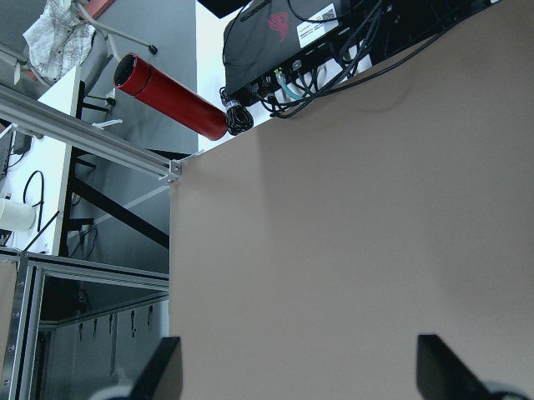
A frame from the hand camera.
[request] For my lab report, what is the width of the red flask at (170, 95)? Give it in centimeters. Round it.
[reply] Roughly 7 cm.
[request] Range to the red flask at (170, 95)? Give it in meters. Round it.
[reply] Roughly 0.73 m.
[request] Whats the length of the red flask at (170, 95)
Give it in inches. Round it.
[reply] Roughly 10 in.
